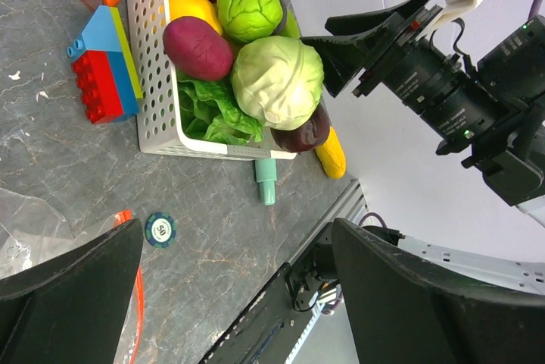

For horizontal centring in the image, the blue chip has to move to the right.
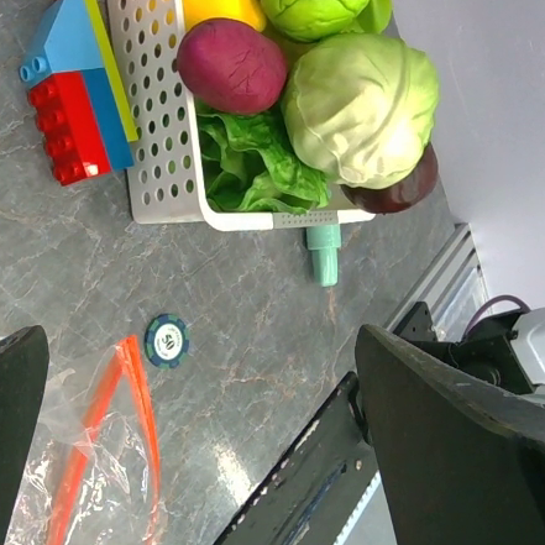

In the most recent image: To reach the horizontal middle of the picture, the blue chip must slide right.
